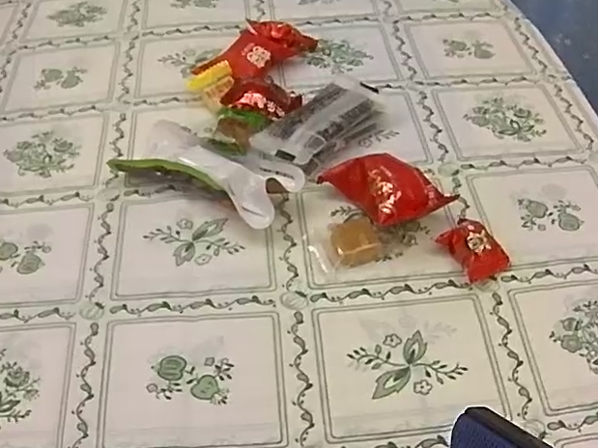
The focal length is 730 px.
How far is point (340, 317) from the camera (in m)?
0.349
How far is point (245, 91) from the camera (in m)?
0.448
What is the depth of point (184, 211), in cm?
41.1
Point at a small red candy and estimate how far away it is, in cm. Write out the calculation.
Position in the image: (381, 183)
Edge pixels: (366, 214), (406, 162)
Size in pixels = √((406 − 366)² + (214 − 162)²) = 66 px
Real size ≈ 3.5 cm
Depth = focal length × real size / size in pixels = 730 × 3.5 / 66 = 38.7 cm
